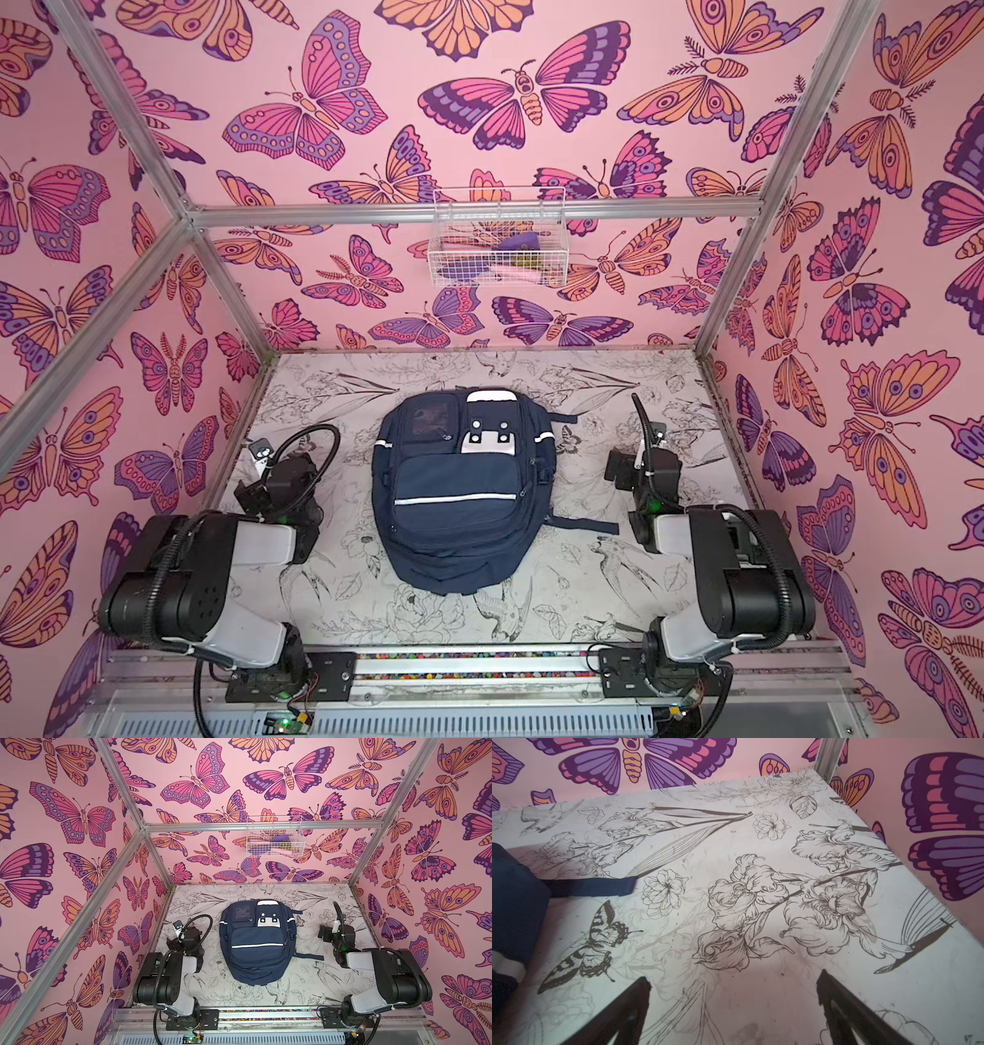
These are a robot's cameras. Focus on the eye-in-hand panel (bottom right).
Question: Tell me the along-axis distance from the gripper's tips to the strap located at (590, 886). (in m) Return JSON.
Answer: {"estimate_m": 0.132}

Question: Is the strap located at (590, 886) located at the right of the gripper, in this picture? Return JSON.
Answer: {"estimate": false}

